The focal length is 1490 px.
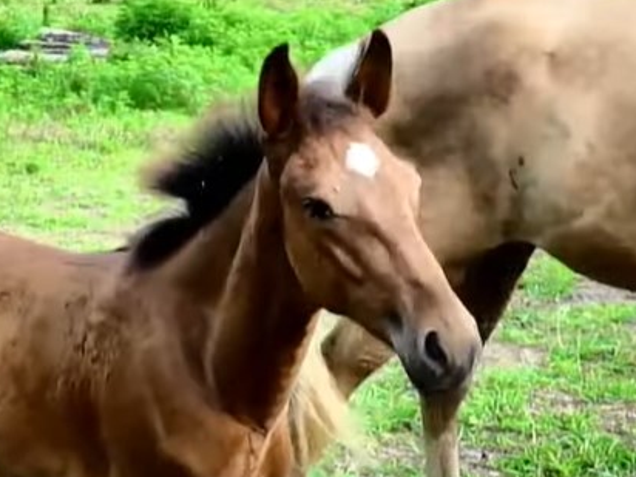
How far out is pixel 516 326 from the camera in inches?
232

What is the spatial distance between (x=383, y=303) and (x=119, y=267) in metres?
0.73

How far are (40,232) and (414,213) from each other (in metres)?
4.76

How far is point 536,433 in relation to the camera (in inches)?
189

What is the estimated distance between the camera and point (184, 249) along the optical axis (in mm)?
2798

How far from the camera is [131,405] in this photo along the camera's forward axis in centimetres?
268

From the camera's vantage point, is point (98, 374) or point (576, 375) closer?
point (98, 374)

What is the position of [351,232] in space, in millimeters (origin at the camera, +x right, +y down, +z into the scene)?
(53, -10, 2358)

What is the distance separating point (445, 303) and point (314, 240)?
250 mm

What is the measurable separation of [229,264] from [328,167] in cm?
39

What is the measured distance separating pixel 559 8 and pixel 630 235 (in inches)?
23.5

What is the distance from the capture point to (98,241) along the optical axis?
6847 millimetres

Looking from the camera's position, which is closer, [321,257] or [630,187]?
[321,257]

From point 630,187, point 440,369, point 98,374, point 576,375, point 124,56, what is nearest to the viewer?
point 440,369

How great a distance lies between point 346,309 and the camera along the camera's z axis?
242 cm

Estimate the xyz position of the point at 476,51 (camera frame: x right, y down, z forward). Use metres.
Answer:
(0.39, -0.46, 3.63)

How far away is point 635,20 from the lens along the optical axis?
3.61 metres

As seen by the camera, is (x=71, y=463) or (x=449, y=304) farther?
(x=71, y=463)

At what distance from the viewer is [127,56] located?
35.4 ft

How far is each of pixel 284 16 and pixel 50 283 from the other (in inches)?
375

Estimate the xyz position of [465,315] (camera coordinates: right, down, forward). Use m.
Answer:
(0.23, 0.12, 2.29)

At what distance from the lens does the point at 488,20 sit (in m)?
3.66

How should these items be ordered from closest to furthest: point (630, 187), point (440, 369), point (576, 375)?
point (440, 369), point (630, 187), point (576, 375)
